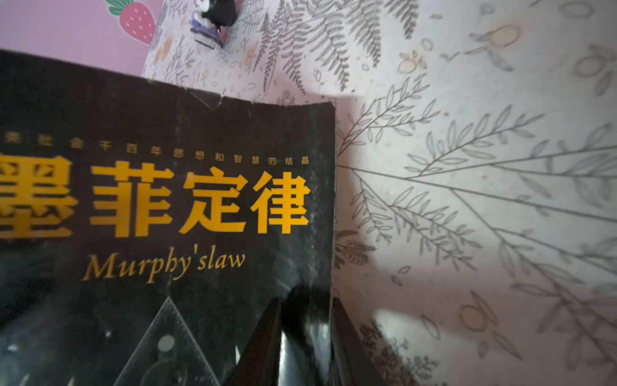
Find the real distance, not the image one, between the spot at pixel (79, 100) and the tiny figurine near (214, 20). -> 0.17m
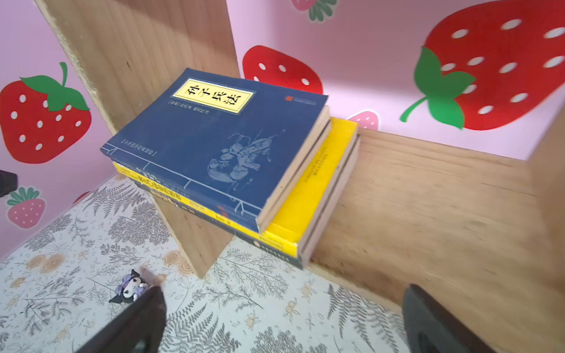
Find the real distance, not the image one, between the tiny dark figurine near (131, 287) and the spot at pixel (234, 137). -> 0.34m
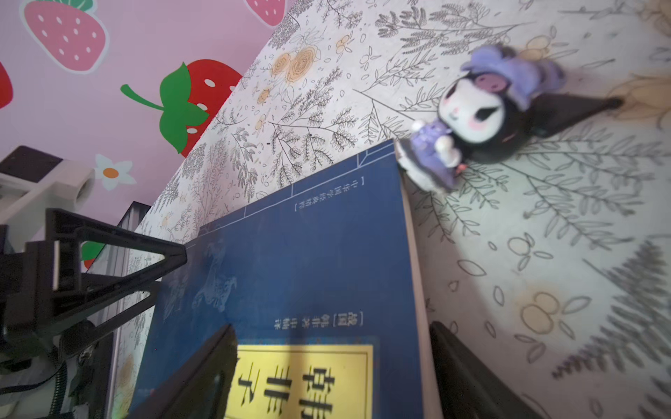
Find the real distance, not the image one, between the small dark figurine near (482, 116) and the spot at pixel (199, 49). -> 0.40m
